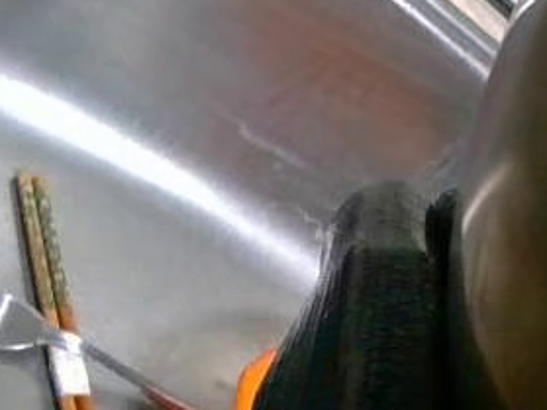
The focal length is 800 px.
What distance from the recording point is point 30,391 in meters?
0.344

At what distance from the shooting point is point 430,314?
0.230ft

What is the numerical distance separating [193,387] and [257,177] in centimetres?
13.1

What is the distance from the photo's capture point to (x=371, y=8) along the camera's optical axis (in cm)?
39.7

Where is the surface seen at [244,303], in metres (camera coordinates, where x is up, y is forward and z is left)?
(-0.054, 0.445, 0.015)

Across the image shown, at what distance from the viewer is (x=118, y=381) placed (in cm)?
37.0

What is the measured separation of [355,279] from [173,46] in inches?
13.78

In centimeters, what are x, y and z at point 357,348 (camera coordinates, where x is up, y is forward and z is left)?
(-1.2, 6.5, -0.7)

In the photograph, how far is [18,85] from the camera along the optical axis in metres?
0.401

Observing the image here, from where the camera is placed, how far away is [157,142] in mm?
441

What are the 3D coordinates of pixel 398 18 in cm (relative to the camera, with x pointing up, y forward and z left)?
(9.8, 40.1, -6.6)

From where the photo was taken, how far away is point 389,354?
66 mm

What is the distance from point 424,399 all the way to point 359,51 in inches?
14.37

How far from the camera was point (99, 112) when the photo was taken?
0.423 meters

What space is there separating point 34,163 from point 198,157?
90 mm

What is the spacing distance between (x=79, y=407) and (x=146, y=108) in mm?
158

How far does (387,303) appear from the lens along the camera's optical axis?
0.227 ft

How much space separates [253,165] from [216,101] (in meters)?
0.049
